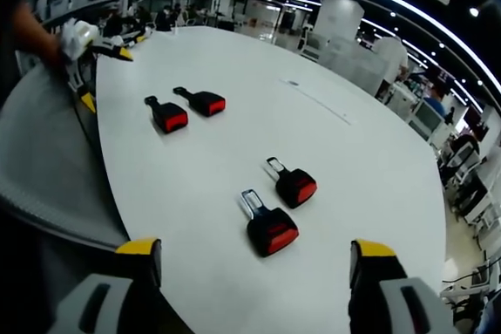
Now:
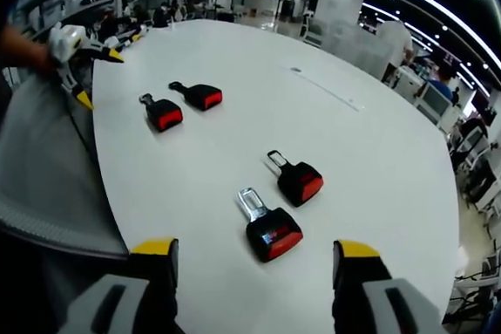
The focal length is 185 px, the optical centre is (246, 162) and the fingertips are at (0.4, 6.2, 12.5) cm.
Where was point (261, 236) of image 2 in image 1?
[260, 233]
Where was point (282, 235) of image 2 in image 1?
[280, 233]
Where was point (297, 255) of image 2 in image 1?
[293, 251]
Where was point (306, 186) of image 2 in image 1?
[301, 190]
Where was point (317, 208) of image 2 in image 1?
[311, 211]
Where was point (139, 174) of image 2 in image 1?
[145, 172]
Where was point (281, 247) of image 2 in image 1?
[279, 243]
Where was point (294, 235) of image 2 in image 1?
[290, 233]
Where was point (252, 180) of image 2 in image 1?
[251, 182]
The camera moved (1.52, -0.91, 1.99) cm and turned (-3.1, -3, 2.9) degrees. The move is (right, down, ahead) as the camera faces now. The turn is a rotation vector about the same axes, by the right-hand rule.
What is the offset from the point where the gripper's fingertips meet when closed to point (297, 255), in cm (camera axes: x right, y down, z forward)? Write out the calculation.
Match in image 1: (293, 251)
Lens distortion: too large to triangulate
Depth ≈ 18.5 cm
Right of the camera ≈ 5.8 cm
Down from the camera ≈ 10.5 cm
From the fingertips = (right, down, depth) − fingertips = (5.8, 10.5, 18.5) − (0.4, 6.2, 12.5) = (5.4, 4.3, 6.0) cm
Between the fingers? no
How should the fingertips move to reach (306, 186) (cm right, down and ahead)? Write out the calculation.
Match in image 1: (301, 190)
Lens distortion: too large to triangulate
Depth ≈ 21.7 cm
Right of the camera ≈ 7.3 cm
Down from the camera ≈ 2.9 cm
From the fingertips = (right, down, depth) − fingertips = (7.3, 2.9, 21.7) − (0.4, 6.2, 12.5) = (6.9, -3.3, 9.2) cm
Between the fingers? no
